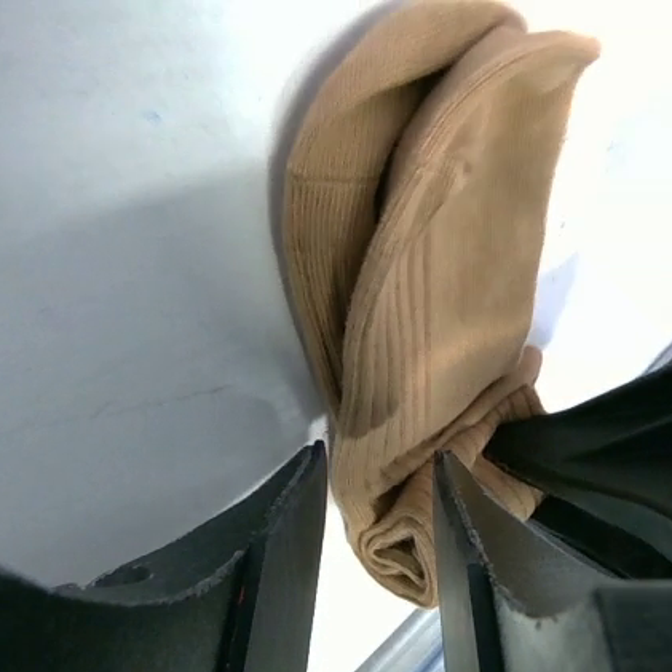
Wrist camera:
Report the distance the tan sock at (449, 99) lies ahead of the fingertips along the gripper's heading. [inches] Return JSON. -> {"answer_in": 1.3}
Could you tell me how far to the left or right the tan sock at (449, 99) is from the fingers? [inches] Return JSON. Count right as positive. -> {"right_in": 0.6}
